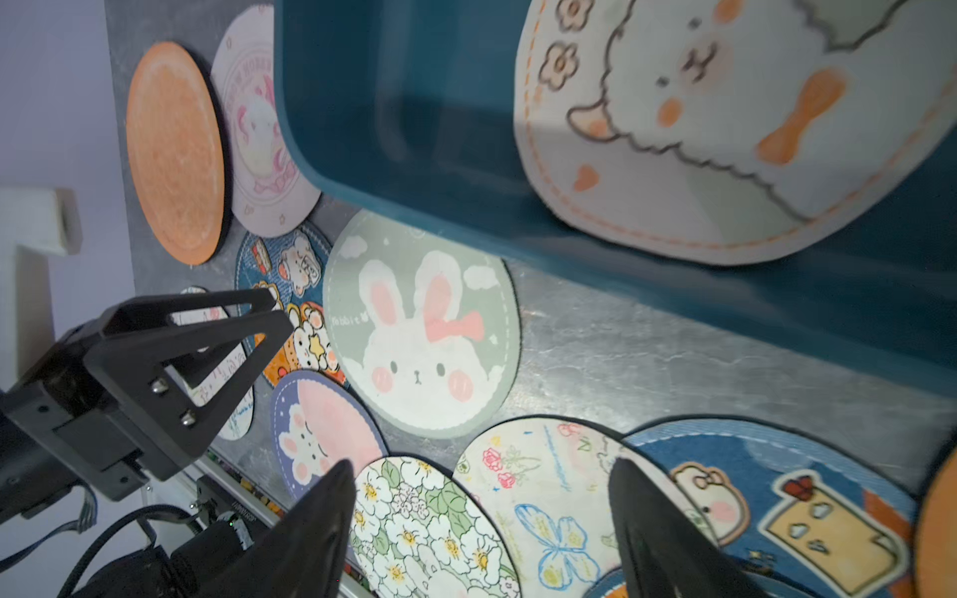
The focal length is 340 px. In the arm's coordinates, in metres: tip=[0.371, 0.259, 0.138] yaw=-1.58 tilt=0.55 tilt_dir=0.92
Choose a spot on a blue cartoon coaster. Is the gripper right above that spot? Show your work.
Blue cartoon coaster: at (805, 516)
Going straight down, the gripper lands at: (569, 355)
Offset right in the image ≈ 0.117 m
Offset up in the image ≈ -0.059 m
Image right, in the arm's axes = (cos(yaw), sin(yaw)) = (cos(-1.58), sin(-1.58)) = (-0.009, -1.000)
Image up, in the arm's axes = (-sin(yaw), cos(yaw)) = (1.000, -0.009)
Move = offset right * image right + offset up * image up = 0.117 * (-0.009, -1.000) + (-0.059) * (1.000, -0.009) = (-0.060, -0.116) m
New position = tip + move = (0.371, 0.259) + (-0.060, -0.116) = (0.311, 0.143) m
Distance to move = sqrt((-0.060)^2 + (-0.116)^2) = 0.131 m
Lined up (within 0.02 m)? 0.131 >= 0.02, so no
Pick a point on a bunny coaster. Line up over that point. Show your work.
Bunny coaster: at (420, 295)
Going straight down, the gripper lands at: (569, 355)
Offset right in the image ≈ -0.109 m
Offset up in the image ≈ 0.026 m
Image right, in the arm's axes = (cos(yaw), sin(yaw)) = (cos(-1.58), sin(-1.58)) = (-0.009, -1.000)
Image up, in the arm's axes = (-sin(yaw), cos(yaw)) = (1.000, -0.009)
Move = offset right * image right + offset up * image up = -0.109 * (-0.009, -1.000) + 0.026 * (1.000, -0.009) = (0.027, 0.109) m
New position = tip + move = (0.371, 0.259) + (0.027, 0.109) = (0.398, 0.368) m
Distance to move = sqrt(0.027^2 + 0.109^2) = 0.112 m
Lined up already (within 0.02 m)? 0.112 >= 0.02, so no
